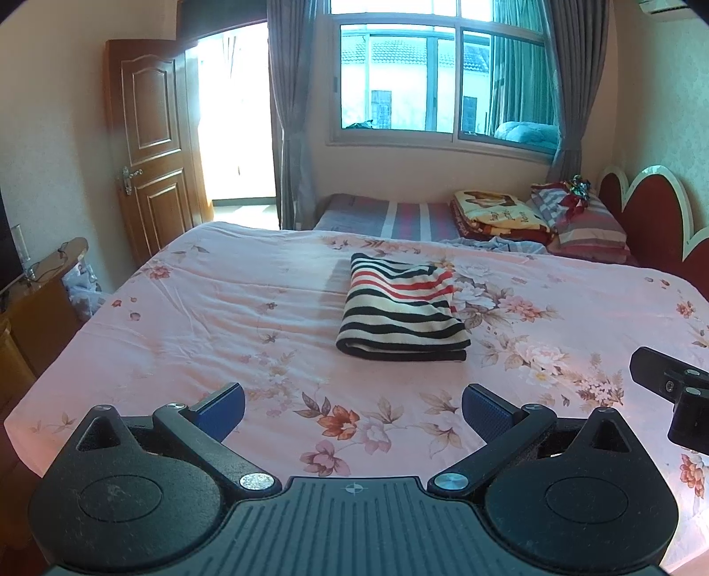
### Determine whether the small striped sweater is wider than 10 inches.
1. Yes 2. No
2

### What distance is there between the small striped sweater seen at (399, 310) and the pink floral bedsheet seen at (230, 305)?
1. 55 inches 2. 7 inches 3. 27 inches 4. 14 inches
4

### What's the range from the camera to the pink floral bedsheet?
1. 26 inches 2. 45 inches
1

